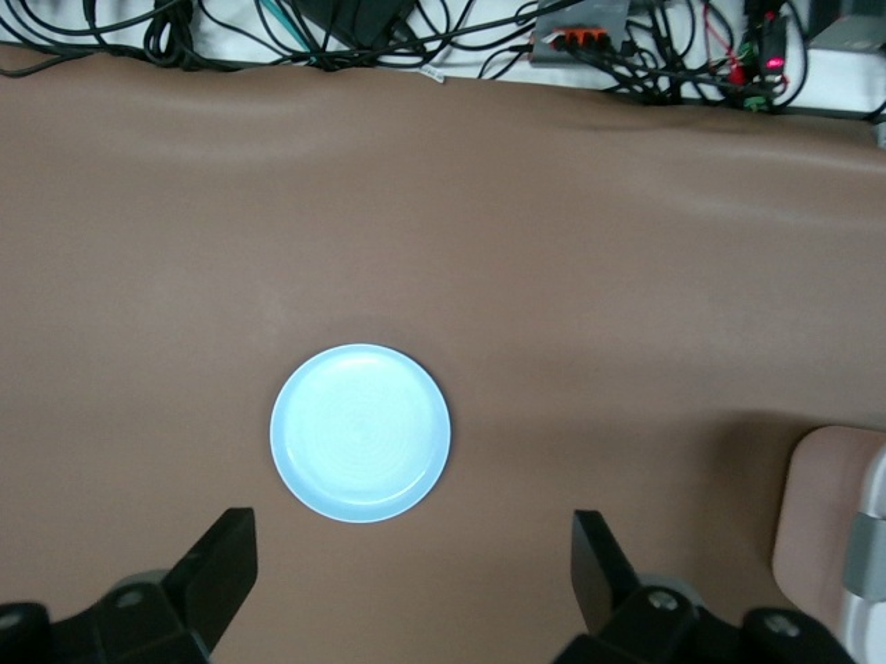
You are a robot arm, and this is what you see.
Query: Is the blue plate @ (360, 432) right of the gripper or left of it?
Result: left
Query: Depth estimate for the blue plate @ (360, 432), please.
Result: 22.3 inches
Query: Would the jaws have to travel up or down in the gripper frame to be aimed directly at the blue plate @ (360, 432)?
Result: down
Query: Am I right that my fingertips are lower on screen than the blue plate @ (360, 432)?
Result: yes
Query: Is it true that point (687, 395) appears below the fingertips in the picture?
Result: no
